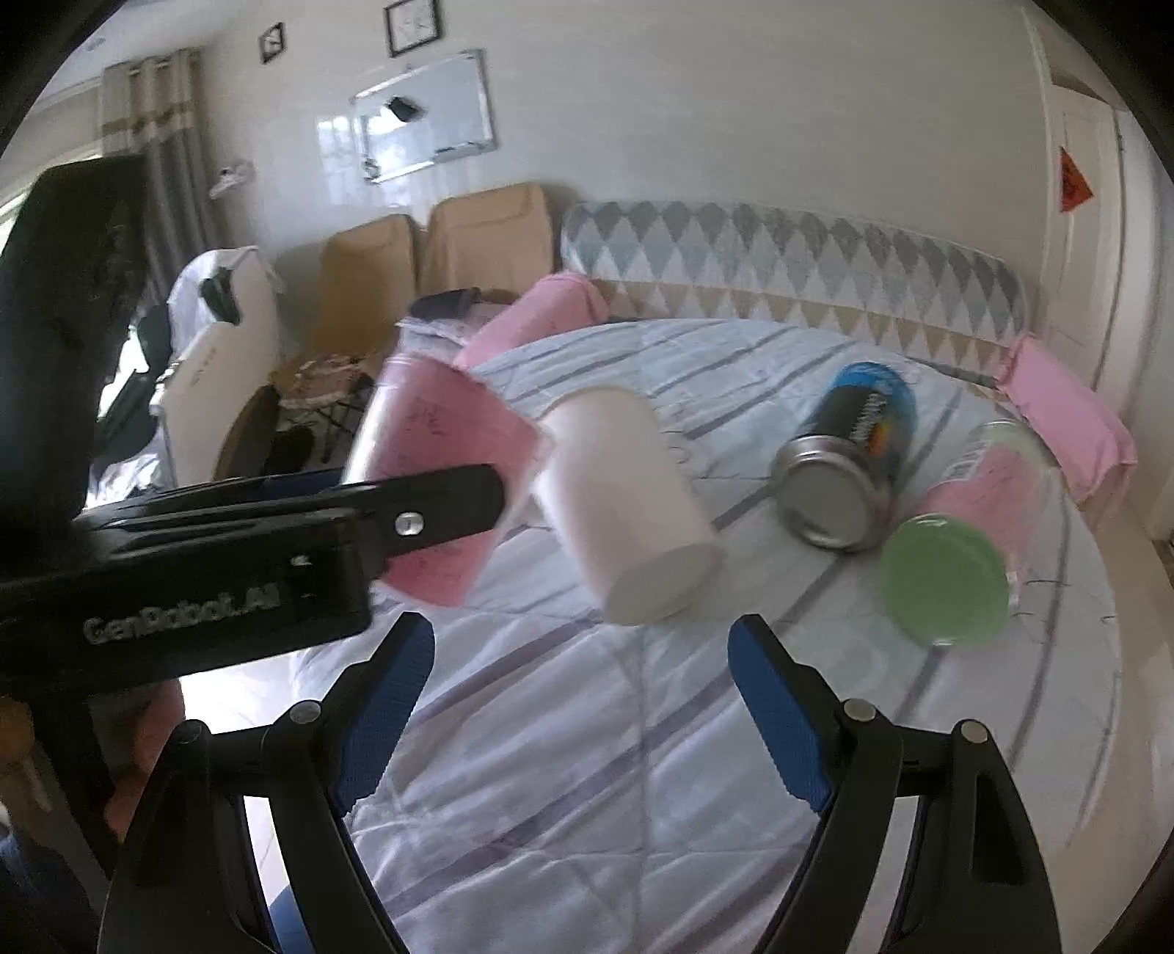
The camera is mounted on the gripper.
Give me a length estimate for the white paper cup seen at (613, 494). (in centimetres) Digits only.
10.1

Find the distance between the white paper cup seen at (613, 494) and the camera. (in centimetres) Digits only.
16.5

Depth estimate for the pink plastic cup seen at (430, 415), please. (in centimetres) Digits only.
12.0

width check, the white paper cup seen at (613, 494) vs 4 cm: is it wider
yes

